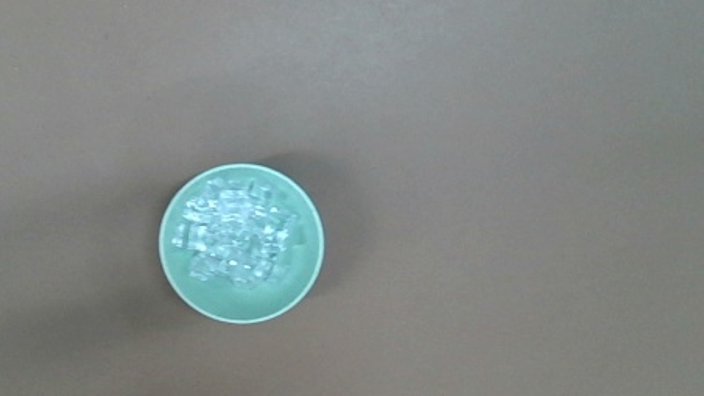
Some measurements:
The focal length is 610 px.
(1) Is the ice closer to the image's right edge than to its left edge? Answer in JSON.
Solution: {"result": "no"}
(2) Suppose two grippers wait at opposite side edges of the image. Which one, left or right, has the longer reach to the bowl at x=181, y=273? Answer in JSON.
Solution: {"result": "right"}
